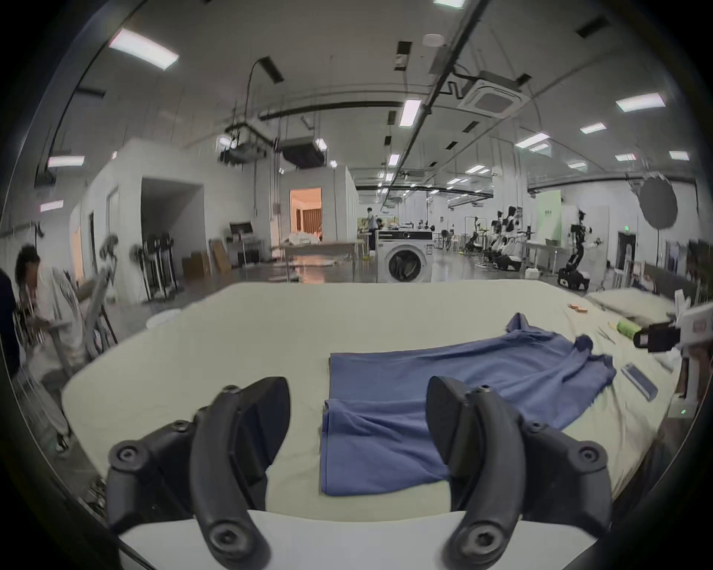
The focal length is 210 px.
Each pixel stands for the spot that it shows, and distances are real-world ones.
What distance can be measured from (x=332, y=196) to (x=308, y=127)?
3528 mm

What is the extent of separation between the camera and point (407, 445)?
0.778 ft

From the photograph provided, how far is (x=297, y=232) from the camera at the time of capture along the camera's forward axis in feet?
7.444

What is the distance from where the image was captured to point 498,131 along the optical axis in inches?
196.34

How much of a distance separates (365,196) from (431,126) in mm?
4159

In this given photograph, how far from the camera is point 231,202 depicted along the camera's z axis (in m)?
5.261

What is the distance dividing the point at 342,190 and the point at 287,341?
6962mm

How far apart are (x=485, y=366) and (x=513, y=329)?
22.7 cm

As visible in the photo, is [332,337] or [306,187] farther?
[306,187]

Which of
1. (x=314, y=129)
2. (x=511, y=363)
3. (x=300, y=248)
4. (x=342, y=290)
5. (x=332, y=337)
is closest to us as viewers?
(x=511, y=363)

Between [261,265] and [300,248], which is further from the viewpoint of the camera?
[261,265]

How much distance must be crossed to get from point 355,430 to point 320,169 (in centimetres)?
757.5

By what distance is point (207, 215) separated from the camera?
4.374m

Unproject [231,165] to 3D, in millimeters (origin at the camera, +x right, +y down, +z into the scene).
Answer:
(-4066, -3901, 5348)

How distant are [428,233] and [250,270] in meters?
4.484

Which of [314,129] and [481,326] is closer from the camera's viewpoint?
[481,326]

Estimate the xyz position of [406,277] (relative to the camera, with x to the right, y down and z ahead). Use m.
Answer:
(0.540, -0.084, 2.260)

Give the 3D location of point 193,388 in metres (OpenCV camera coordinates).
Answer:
(-0.339, 0.215, 0.316)

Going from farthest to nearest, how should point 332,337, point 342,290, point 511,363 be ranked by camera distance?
point 342,290, point 332,337, point 511,363

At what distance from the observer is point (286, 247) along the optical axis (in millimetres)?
2108

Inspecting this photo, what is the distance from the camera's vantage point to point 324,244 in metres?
2.093

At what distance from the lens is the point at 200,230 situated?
14.316ft

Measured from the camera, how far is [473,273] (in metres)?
4.101
